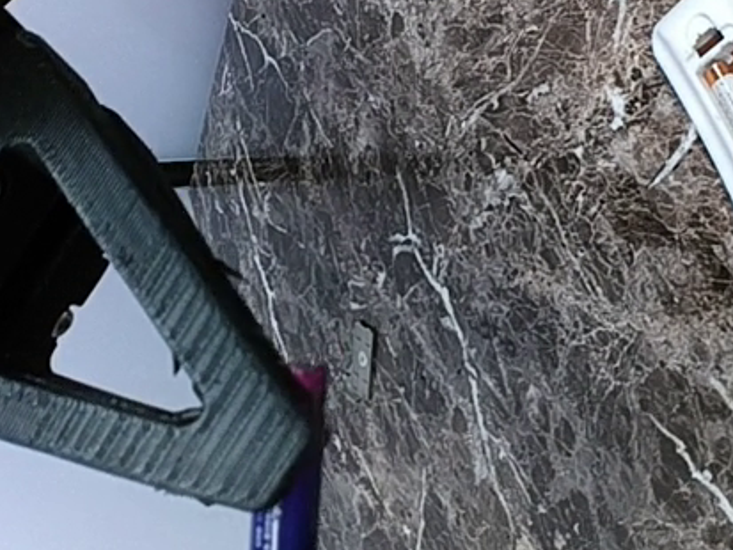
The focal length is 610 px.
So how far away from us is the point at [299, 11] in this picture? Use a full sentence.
The point at [299, 11] appears at a camera distance of 18.8 inches.
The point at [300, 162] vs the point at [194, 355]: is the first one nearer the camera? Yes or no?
no
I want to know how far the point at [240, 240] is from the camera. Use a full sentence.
The distance from the camera to the point at [240, 240] is 26.0 inches.
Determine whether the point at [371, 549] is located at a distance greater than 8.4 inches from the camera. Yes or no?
yes
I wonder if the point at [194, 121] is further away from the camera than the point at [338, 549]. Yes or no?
yes
